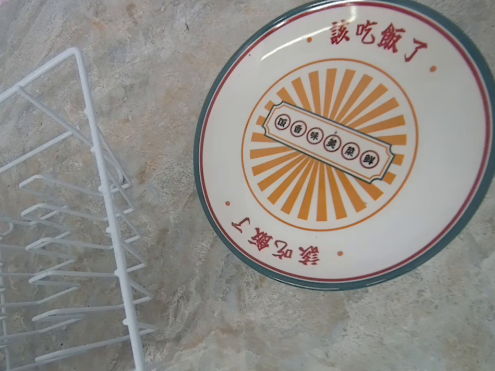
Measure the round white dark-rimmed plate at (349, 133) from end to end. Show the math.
Actual span ~ 19.8 cm
Opposite edges: (247, 41), (448, 242)
Span in pixels = sqrt((448 - 247)**2 + (242 - 41)**2) = 284 px
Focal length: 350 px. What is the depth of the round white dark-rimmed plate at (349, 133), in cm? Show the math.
Distance = focal length * actual span / span in pixels = 350 * 19.8 / 284 = 24.4 cm
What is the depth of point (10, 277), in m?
0.384
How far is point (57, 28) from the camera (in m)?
0.420
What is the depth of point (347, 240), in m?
0.242
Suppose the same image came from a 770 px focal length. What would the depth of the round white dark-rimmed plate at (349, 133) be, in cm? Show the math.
Distance = focal length * actual span / span in pixels = 770 * 19.8 / 284 = 53.7 cm
